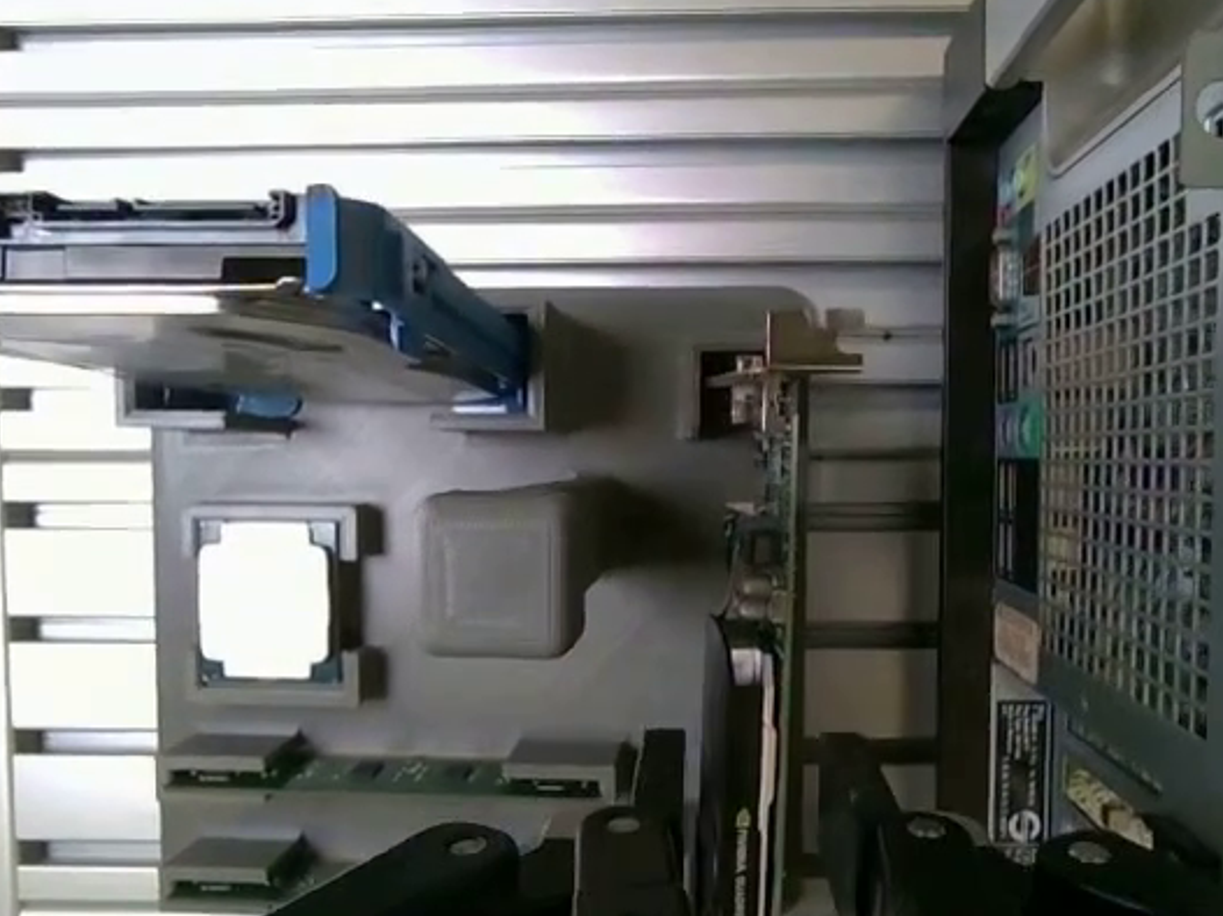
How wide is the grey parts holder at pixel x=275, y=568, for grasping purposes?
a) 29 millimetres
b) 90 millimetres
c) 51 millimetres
c) 51 millimetres
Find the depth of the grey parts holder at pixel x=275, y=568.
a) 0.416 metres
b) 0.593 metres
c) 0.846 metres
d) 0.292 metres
d) 0.292 metres
